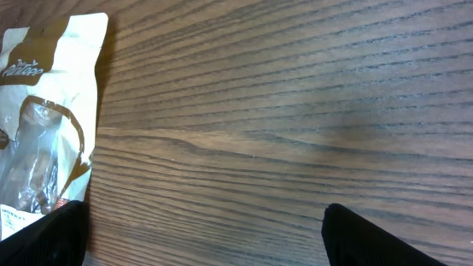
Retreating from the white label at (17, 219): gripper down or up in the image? up
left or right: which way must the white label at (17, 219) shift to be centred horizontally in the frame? right
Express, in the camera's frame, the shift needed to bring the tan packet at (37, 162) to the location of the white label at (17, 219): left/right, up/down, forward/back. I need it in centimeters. left by 1.1 centimeters / down by 4.2 centimeters / back by 0.8 centimeters
